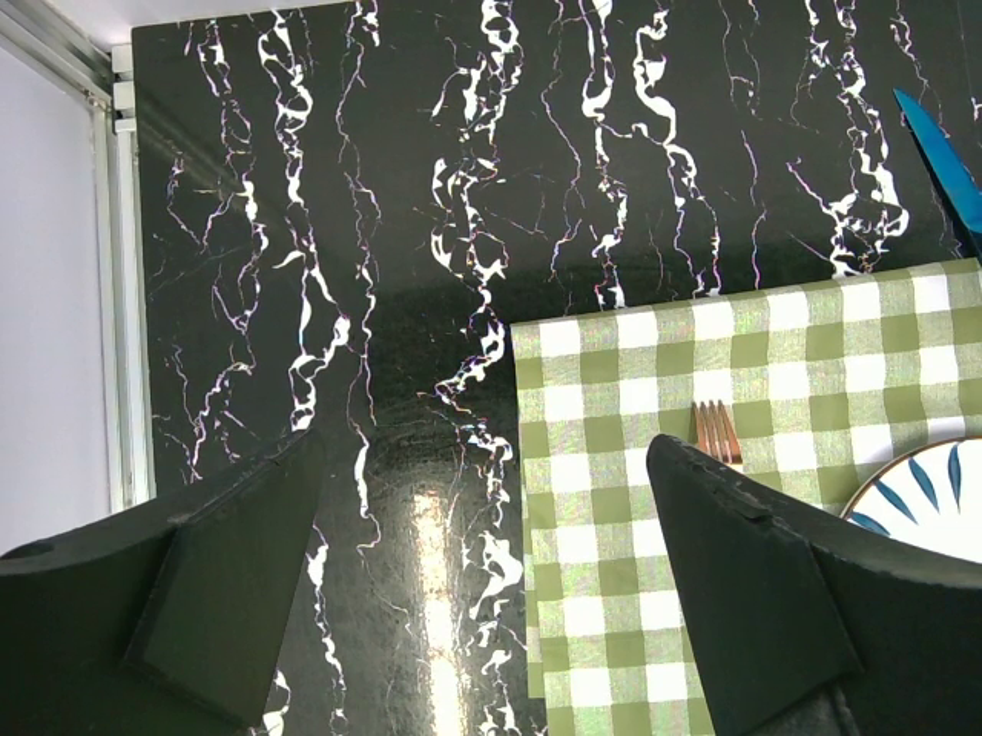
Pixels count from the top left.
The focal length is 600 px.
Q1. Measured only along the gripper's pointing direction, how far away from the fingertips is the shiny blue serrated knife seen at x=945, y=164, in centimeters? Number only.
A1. 30

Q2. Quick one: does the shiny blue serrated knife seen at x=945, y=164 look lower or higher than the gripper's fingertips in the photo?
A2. Higher.

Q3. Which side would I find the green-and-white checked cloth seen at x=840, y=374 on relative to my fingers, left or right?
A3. right

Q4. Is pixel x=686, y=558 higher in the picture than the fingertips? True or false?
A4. False.

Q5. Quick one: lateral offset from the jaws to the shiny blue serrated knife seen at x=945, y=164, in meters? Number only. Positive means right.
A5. 0.31

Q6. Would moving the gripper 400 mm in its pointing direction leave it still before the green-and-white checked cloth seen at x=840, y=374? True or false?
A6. False.

